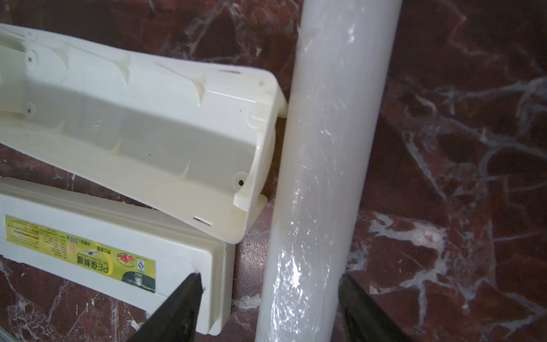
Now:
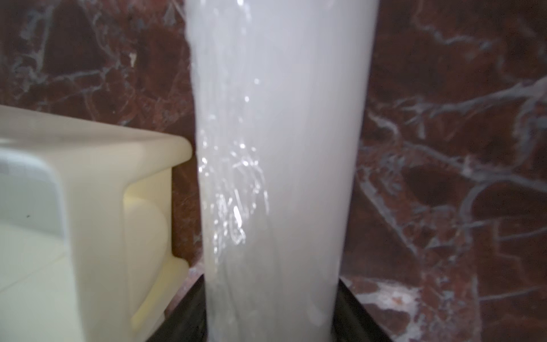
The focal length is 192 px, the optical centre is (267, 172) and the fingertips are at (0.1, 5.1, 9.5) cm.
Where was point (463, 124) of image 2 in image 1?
[481, 106]
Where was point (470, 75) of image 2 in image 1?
[486, 75]
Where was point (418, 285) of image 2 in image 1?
[446, 226]
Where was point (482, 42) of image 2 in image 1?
[494, 55]
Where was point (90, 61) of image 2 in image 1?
[228, 51]
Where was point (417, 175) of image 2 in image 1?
[448, 139]
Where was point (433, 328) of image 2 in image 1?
[456, 264]
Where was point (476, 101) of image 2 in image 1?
[490, 92]
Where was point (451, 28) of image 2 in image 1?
[474, 46]
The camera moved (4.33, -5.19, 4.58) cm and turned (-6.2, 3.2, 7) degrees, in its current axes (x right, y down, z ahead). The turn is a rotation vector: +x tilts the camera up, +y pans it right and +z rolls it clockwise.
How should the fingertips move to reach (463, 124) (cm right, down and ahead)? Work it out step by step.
Same point in image 1: (481, 106)
Lens distortion: small
Without the rotation = (481, 106) rotated by (6.2, -3.2, -7) degrees = (458, 61)
Parallax in y = 61 - 124 = -63 px
Pixels from centre = 61 - 172 = -111 px
Depth = (focal length · move down - pixels from centre · move ahead) / parallax = (192 · (-5.19) - (-111) · 4.58) / (-63) = (-996.48 - (-508.38)) / (-63) = -488.1 / (-63) = 7.7 cm
Right of the camera = (x - centre x) · depth / focal length = (463 - 267) · 7.7 / 192 = 7.9 cm
Down from the camera = (y - centre y) · depth / focal length = (124 - 172) · 7.7 / 192 = -1.9 cm
From the fingertips = (right, down, depth) - fingertips = (7.9, -1.9, 7.7) - (0.1, 5.1, 9.5) = (7.8, -7.0, -1.8) cm
Is that point where the fingertips would close? no
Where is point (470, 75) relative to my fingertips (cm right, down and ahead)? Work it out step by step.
Same point in image 1: (486, 75)
Lens distortion: small, but non-square pixels can throw off triangulation
Depth by eye ≈ 8.0 cm
Right of the camera ≈ 8.5 cm
Down from the camera ≈ -3.7 cm
From the fingertips = (right, down, depth) - fingertips = (8.5, -3.7, 8.0) - (0.1, 5.1, 9.5) = (8.4, -8.8, -1.5) cm
Is that point where the fingertips would close? no
